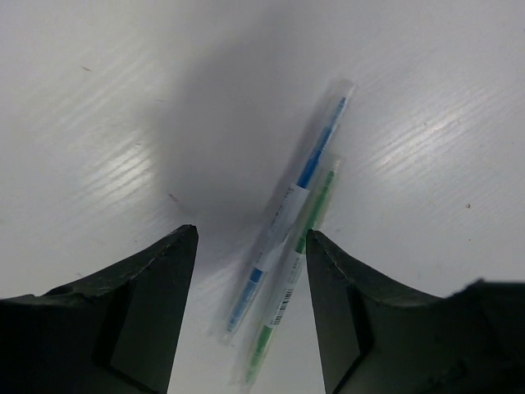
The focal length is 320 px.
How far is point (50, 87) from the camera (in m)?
0.13
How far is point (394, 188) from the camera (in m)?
0.17
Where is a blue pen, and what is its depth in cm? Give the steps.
Location: (272, 238)
Edge pixels: (227, 338), (347, 80)
Size in the image = sqrt((347 - 227)^2 + (338 - 80)^2) = 285 px
Real size: about 15.4 cm
Depth = focal length * real size / size in the image = 320 * 15.4 / 285 = 17.3 cm
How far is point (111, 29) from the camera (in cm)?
13.0
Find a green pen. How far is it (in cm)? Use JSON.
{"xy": [314, 211], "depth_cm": 16.9}
